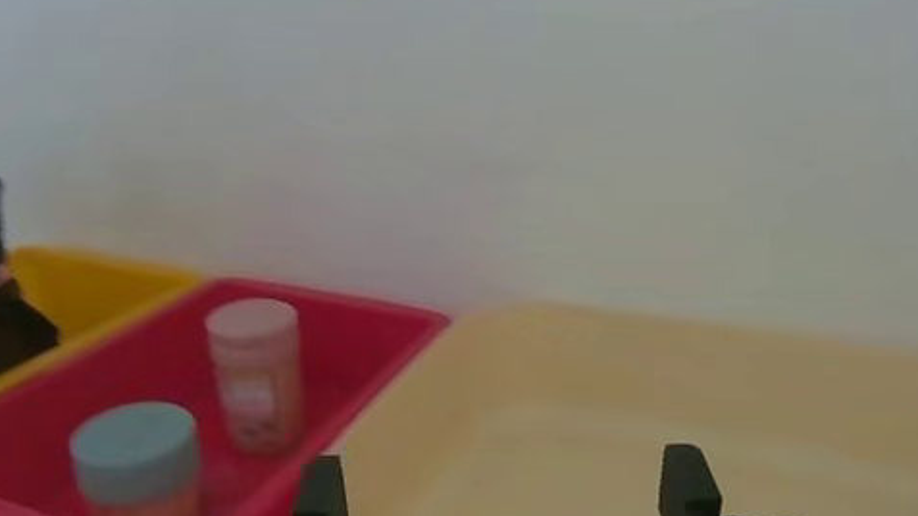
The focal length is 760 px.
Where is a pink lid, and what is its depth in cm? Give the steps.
Pixel: (245, 320)
Edges: (206, 321), (297, 321)
Apparent size = 297 − 206 = 91 px
Actual size ≈ 5.1 cm
Depth = focal length × actual size / apparent size = 760 × 5.1 / 91 = 42.6 cm
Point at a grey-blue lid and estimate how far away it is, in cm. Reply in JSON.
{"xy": [137, 449], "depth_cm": 30.9}
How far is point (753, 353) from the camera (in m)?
0.427
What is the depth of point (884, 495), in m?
0.383
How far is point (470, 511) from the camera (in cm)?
40.4
